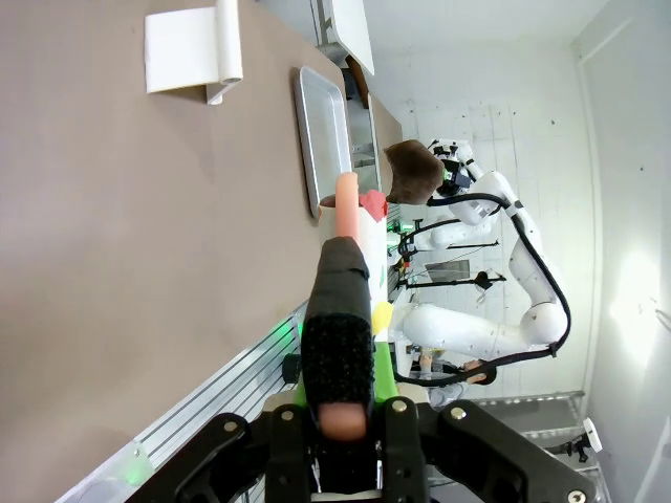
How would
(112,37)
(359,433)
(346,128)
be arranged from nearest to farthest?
(359,433) < (112,37) < (346,128)

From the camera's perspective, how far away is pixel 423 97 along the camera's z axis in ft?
12.10

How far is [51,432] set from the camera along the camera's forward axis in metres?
0.23

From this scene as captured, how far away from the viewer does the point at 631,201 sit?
2.56 m

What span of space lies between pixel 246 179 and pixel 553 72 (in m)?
4.04

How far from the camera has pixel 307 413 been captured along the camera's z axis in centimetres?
10.8

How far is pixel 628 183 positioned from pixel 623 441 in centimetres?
239.7

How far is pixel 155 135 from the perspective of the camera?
0.37 meters

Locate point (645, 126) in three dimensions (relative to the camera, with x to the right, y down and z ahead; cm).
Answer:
(236.4, -113.3, 212.1)

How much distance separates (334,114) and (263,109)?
1.450 feet

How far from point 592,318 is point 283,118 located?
4132 mm

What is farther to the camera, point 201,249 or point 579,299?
point 579,299

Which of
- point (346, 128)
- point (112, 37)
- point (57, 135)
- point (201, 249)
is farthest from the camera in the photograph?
point (346, 128)

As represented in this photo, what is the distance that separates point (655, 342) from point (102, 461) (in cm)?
339.8

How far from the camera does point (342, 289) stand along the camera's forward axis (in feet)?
0.36

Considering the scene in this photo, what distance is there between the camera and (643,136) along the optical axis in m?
2.19

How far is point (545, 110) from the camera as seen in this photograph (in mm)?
3322

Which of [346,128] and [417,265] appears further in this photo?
[417,265]

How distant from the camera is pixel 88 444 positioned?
0.872 feet

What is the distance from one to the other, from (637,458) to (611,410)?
0.73 metres

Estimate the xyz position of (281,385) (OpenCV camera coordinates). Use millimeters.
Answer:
(-149, 278, 886)

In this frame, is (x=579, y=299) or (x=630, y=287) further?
(x=579, y=299)

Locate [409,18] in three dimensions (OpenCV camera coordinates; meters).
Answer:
(0.647, -2.456, 3.074)
